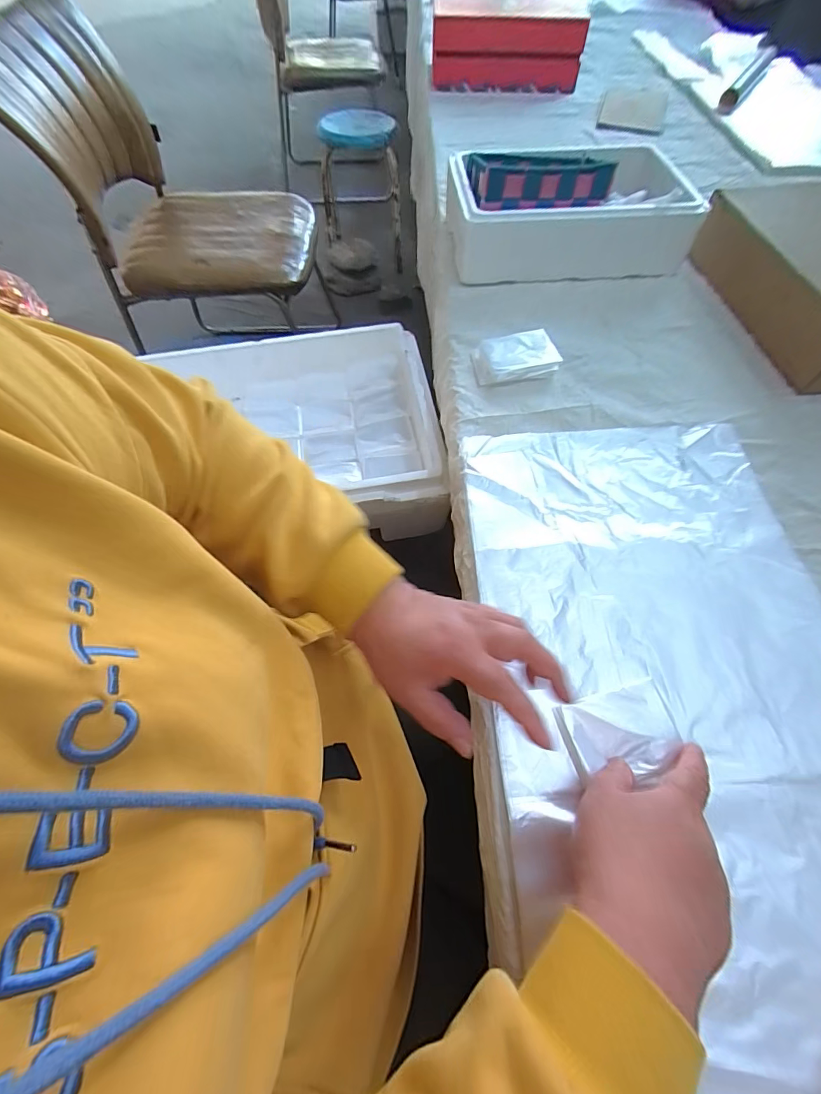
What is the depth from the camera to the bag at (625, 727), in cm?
32.5
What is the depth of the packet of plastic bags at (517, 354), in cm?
52.0
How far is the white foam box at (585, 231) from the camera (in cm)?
58.3
